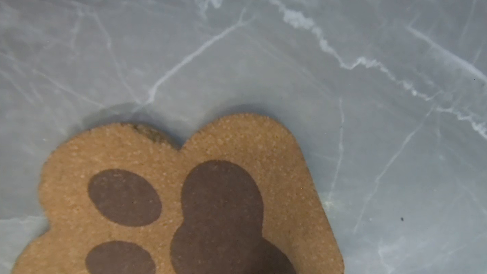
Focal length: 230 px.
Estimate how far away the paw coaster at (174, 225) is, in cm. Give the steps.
Actual size ≈ 12.0 cm
Opposite edges: (16, 261), (333, 236)
Size in the image = √((333 - 16)² + (261 - 236)²) = 318 px
Depth = focal length × actual size / size in the image = 230 × 12.0 / 318 = 8.7 cm
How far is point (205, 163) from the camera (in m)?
0.085
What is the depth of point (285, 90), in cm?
8.8
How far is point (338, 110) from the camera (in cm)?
9.2
